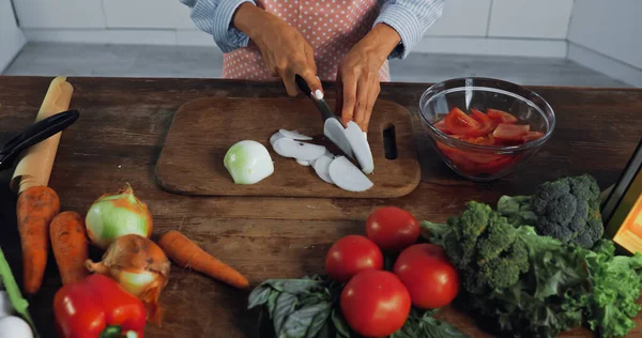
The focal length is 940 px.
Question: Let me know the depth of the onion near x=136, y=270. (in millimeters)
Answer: 1116 mm

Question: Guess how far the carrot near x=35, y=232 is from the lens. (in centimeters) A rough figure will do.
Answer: 121 cm

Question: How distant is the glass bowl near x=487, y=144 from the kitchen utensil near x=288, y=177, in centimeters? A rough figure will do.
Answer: 28 cm

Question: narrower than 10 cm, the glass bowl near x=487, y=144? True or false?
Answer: false

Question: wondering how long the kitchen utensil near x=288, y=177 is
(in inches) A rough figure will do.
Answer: 15 in

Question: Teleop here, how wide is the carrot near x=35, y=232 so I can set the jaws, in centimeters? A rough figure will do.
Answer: 4 cm

